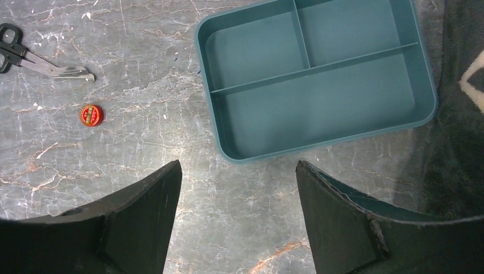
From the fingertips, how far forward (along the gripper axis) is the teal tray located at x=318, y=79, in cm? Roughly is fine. Still 14 cm.
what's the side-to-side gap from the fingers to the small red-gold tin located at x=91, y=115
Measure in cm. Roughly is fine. From here, 17 cm to the left.
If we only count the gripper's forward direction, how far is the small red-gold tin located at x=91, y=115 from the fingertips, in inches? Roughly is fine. Roughly 5 in ahead of the tips.
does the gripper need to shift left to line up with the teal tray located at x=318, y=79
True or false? false
